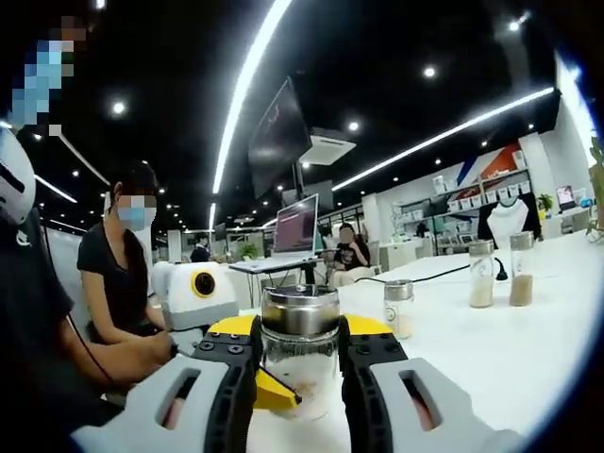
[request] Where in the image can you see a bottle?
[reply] x=300, y=363
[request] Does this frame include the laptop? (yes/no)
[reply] yes
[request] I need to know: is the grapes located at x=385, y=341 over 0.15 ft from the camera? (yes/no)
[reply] not found
